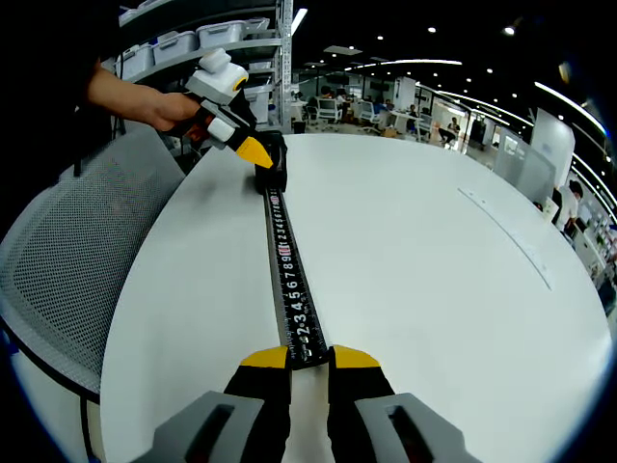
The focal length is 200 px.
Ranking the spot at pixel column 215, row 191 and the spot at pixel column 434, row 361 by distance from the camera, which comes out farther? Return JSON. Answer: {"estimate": "spot at pixel column 215, row 191"}
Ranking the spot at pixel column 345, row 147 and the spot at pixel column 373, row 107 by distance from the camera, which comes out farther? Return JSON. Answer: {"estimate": "spot at pixel column 373, row 107"}
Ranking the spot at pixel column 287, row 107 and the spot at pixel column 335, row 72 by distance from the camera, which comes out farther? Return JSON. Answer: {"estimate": "spot at pixel column 335, row 72"}
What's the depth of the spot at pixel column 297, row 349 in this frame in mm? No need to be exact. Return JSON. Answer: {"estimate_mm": 110}
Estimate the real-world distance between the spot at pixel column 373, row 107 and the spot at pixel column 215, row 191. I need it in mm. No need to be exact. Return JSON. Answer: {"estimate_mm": 5270}
